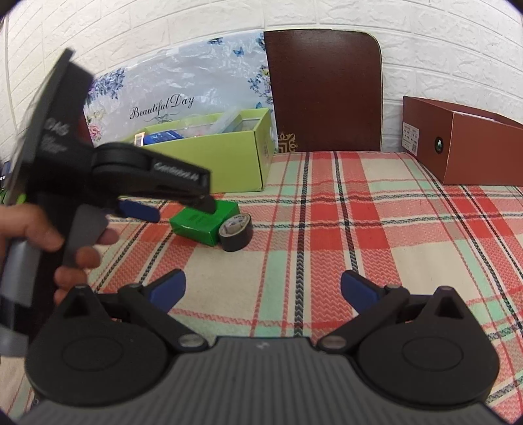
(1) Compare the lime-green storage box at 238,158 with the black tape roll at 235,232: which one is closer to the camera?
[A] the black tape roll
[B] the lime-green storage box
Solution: [A]
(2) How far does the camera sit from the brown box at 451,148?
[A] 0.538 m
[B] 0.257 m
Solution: [B]
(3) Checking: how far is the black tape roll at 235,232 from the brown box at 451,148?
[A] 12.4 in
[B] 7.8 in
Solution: [A]
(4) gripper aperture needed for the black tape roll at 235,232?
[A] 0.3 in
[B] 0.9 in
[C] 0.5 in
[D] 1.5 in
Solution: [D]
